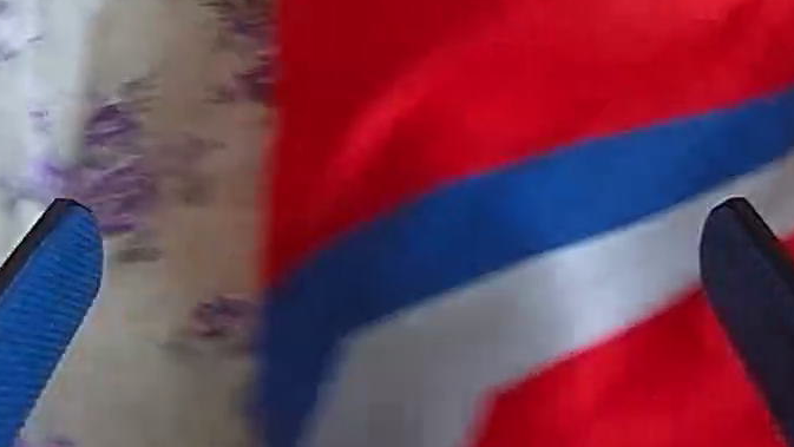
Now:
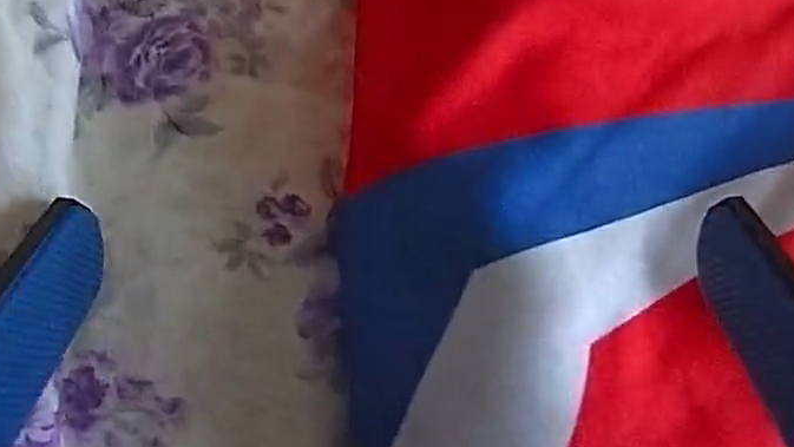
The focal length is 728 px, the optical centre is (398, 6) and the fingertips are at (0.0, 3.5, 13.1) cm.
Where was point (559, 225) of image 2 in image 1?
[447, 281]
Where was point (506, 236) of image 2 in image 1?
[391, 300]
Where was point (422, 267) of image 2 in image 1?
[319, 339]
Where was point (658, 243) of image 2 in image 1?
[590, 277]
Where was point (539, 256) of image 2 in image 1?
[424, 313]
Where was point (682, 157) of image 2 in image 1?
[617, 185]
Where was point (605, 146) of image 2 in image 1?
[500, 196]
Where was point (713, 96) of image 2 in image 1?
[648, 116]
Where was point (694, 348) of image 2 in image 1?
[663, 378]
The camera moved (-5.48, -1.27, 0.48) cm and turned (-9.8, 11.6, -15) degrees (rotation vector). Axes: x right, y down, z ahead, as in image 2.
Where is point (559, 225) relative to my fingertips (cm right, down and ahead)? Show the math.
Same point in image 1: (447, 281)
Lens distortion: small
Without the rotation = (447, 281) rotated by (9.8, -11.6, 15) degrees = (246, 134)
Shift in x = 246 - 559 = -313 px
Pixels from centre = 246 - 398 = -152 px
Depth = (focal length * move right - pixels from centre * move ahead) / shift = (728 * (-5.48) - (-152) * 0.48) / (-313) = (-3989.44 - (-72.96)) / (-313) = -3916.48 / (-313) = 12.5 cm
Right of the camera ≈ 2.9 cm
Down from the camera ≈ 4.0 cm
Offset = (right, down, depth) - fingertips = (2.9, 4.0, 12.5) - (0.0, 3.5, 13.1) = (2.9, 0.5, -0.6) cm
Would the fingertips close on that exact spot? maybe
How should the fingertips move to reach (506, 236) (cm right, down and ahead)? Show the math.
Same point in image 1: (391, 300)
Lens distortion: large, but it has little effect on this depth
Without the rotation = (391, 300) rotated by (9.8, -11.6, 15) degrees = (187, 141)
Shift in x = 187 - 506 = -319 px
Pixels from centre = 187 - 398 = -211 px
Depth = (focal length * move right - pixels from centre * move ahead) / shift = (728 * (-5.48) - (-211) * 0.48) / (-319) = (-3989.44 - (-101.28)) / (-319) = -3888.16 / (-319) = 12.2 cm
Right of the camera ≈ 1.9 cm
Down from the camera ≈ 4.0 cm
Offset = (right, down, depth) - fingertips = (1.9, 4.0, 12.2) - (0.0, 3.5, 13.1) = (1.9, 0.5, -0.9) cm
Would the fingertips close on that exact spot? yes
